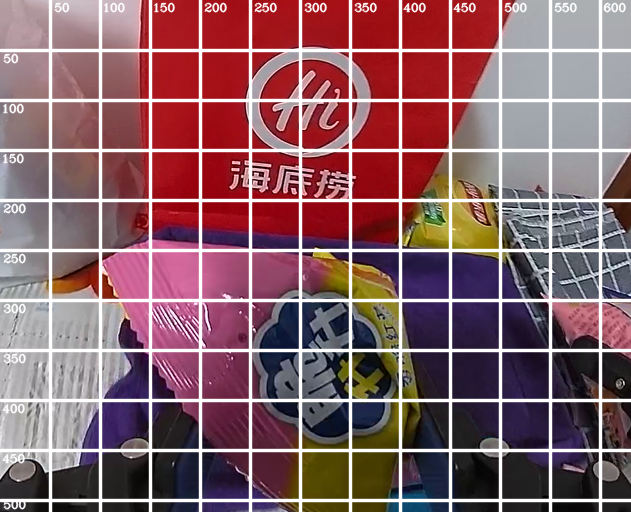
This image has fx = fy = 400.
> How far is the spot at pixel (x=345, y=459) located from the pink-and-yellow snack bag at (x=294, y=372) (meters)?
0.025 m
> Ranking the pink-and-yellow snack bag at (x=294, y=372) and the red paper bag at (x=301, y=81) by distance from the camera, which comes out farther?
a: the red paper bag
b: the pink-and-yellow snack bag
a
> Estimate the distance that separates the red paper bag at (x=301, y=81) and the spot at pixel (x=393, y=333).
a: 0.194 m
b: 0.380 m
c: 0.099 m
a
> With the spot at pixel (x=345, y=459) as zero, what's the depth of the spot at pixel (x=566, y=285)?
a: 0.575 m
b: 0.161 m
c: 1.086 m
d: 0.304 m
d
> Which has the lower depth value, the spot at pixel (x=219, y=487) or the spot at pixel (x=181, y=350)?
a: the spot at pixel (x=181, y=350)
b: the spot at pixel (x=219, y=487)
a
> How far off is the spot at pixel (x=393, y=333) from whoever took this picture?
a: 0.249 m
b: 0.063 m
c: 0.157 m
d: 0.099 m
d
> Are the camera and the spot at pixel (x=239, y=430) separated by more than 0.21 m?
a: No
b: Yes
a
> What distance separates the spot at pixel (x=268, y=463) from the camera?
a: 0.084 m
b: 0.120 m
a
